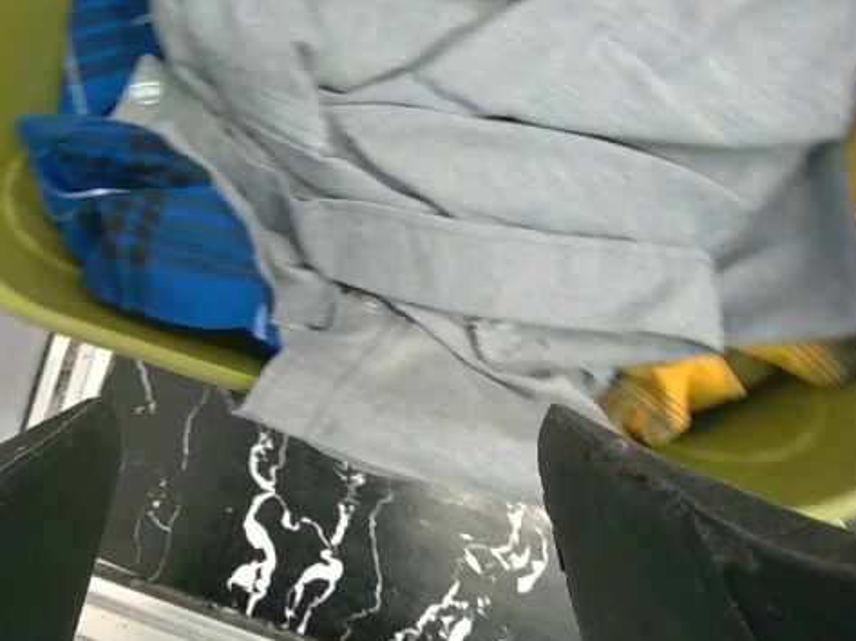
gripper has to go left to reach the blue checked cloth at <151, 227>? Yes
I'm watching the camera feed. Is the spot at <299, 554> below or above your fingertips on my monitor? Below
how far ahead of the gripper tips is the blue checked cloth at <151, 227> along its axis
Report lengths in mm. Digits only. 112
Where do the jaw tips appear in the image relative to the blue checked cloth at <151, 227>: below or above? Below
